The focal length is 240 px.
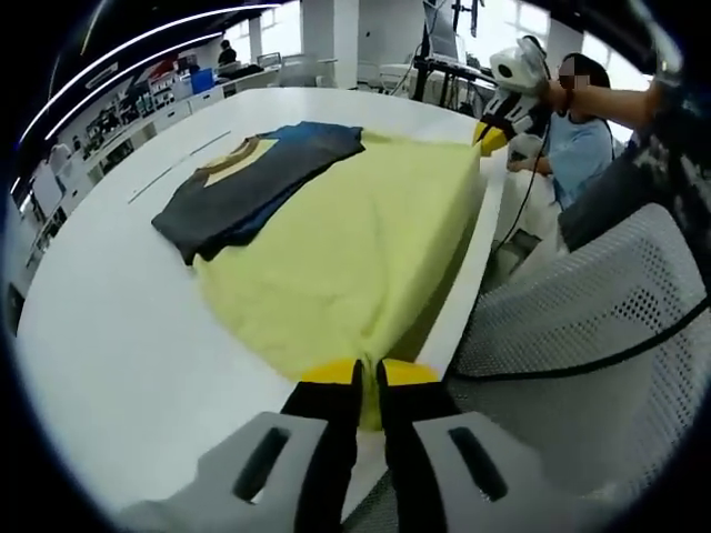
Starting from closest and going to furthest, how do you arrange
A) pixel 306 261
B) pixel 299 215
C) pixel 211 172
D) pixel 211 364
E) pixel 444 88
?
pixel 211 364 < pixel 306 261 < pixel 299 215 < pixel 211 172 < pixel 444 88

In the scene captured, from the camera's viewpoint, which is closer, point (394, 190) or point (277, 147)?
point (394, 190)

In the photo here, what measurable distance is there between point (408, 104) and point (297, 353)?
0.65 m

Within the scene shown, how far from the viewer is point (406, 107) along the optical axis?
0.52 meters

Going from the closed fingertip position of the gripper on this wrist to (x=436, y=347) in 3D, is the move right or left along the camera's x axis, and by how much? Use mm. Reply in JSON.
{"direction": "right", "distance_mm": 54}

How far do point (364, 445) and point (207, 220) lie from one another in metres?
0.26

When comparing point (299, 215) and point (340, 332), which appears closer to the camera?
point (340, 332)

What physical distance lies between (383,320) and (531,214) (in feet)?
2.71

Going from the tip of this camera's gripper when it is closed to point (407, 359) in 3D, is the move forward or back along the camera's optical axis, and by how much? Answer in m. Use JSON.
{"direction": "forward", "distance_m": 0.027}

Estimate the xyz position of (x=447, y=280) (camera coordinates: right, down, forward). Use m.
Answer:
(0.071, 0.018, 0.197)

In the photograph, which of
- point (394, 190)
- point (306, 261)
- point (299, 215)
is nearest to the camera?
point (306, 261)

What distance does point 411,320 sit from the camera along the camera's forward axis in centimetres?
15.9

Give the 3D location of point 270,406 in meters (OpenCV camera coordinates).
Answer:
(-0.065, 0.099, 0.126)

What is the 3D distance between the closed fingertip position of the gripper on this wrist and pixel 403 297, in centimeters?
5.2

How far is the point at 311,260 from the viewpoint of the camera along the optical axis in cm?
19.3

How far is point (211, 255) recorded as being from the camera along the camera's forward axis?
19.4cm

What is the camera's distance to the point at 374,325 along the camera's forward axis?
14.5 cm

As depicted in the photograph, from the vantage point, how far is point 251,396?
0.13 meters

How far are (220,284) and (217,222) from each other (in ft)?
0.26

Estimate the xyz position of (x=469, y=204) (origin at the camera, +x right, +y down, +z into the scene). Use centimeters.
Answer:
(12.7, -6.8, 26.4)

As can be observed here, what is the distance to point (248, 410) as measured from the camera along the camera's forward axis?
122 millimetres

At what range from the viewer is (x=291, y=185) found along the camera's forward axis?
25.2 centimetres

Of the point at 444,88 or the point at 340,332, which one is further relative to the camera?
the point at 444,88

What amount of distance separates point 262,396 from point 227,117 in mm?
736

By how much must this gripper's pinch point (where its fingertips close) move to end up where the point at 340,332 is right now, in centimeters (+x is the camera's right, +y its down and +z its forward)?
(-1.4, -0.3, 2.4)

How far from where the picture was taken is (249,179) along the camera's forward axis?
0.859ft

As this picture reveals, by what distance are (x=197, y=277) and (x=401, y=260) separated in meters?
0.19
